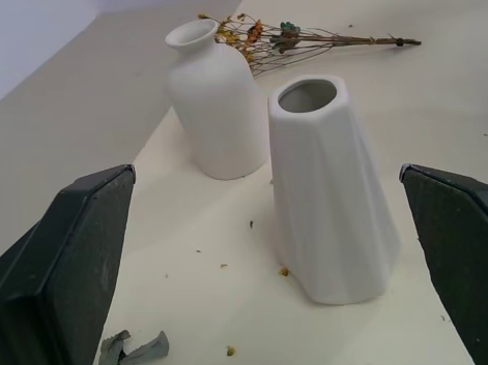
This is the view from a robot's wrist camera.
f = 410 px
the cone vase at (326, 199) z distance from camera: 0.23 m
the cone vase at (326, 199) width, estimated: 0.06 m
